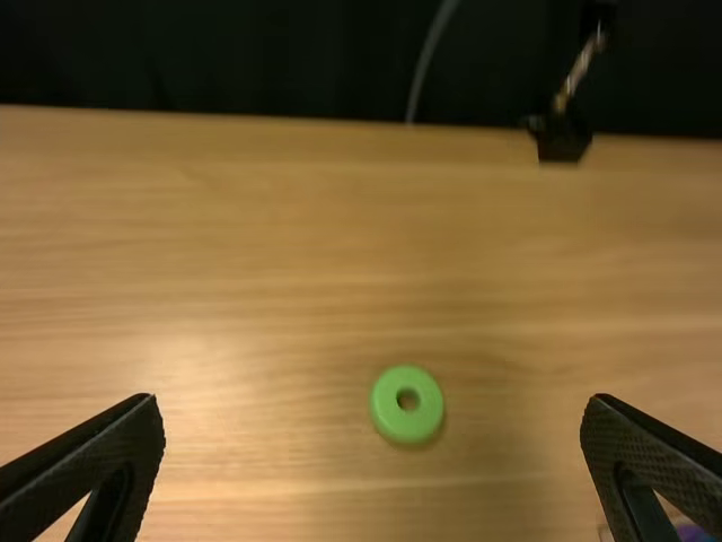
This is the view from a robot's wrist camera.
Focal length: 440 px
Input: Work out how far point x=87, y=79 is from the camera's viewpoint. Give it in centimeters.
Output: 48.9cm
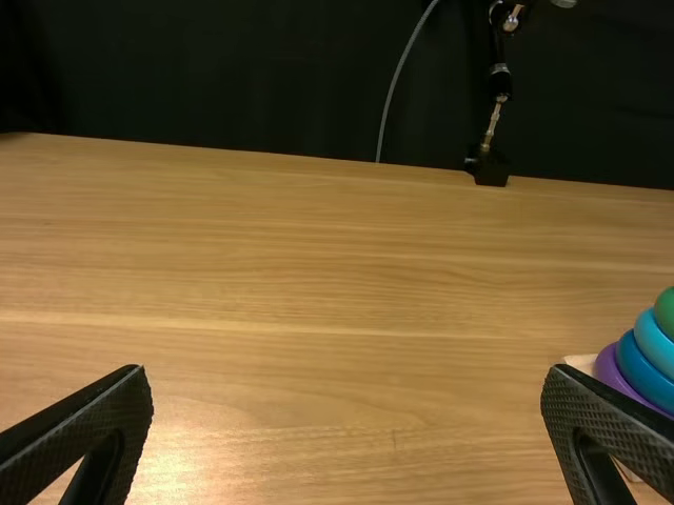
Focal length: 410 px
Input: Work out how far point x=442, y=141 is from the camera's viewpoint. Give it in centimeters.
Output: 67.8cm
